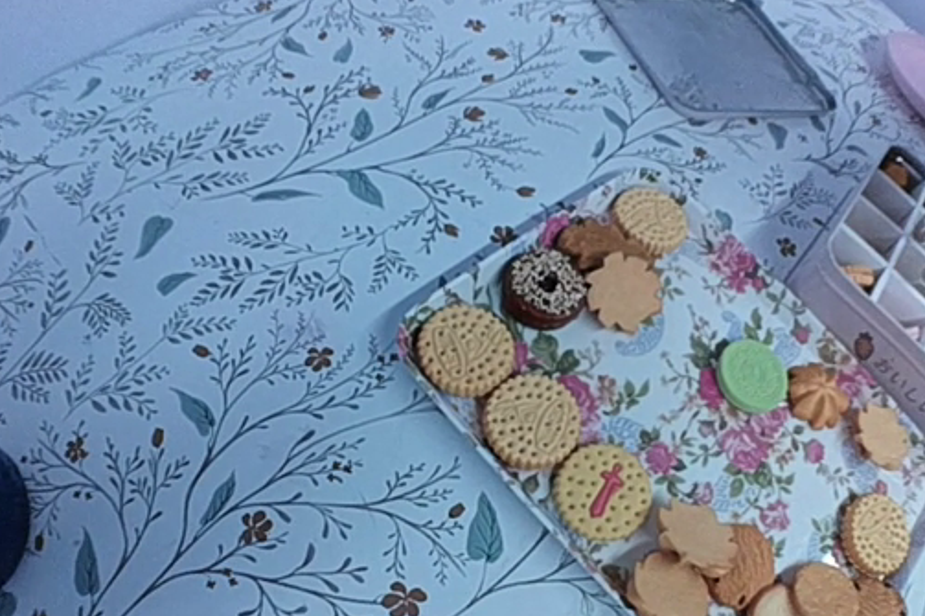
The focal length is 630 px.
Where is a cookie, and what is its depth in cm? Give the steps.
Location: (532, 422)
Opposite edges: (496, 456), (565, 387)
Span in pixels = sqrt((565 - 496)^2 + (456 - 387)^2) = 98 px
Real span: about 4.9 cm
Distance = focal length * real span / span in pixels = 630 * 4.9 / 98 = 31.5 cm
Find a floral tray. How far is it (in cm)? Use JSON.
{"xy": [672, 440], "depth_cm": 32.0}
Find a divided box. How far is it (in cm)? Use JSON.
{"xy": [905, 361], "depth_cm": 33.2}
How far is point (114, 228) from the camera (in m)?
0.309
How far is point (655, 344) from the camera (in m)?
0.345
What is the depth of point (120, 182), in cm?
32.3
